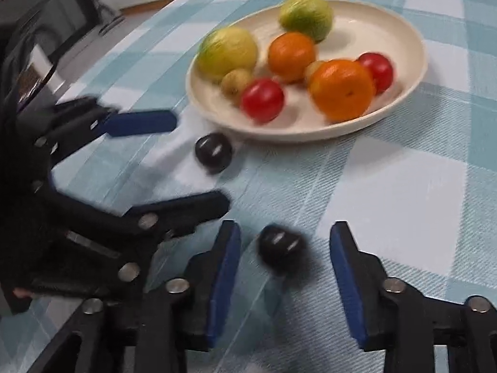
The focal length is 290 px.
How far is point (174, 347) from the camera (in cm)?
5.4
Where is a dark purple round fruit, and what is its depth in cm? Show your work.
Position in the image: (213, 150)
Opposite edges: (201, 137), (228, 165)
Apparent size = sqrt((228 - 201)**2 + (165 - 137)**2) = 39 px
Real size ~ 2.5 cm
Distance = focal length * real size / apparent size = 290 * 2.5 / 39 = 18.6 cm
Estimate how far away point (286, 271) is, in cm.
14.3
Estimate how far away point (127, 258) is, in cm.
9.9
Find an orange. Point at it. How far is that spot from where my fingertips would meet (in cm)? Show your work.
Where the fingertips would meet: at (287, 241), depth ~ 12.9 cm
Orange: at (340, 88), depth ~ 16.9 cm
Forward = object depth - fingertip depth = 16.9 - 12.9 = 4.0 cm
Right of the fingertips ~ 3.2 cm
Down from the fingertips ~ -8.0 cm
Straight-line distance = sqrt(forward**2 + right**2 + down**2) = sqrt(4.0**2 + 3.2**2 + (-8.0)**2) = 9.5 cm
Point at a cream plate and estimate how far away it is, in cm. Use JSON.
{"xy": [361, 28], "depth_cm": 25.8}
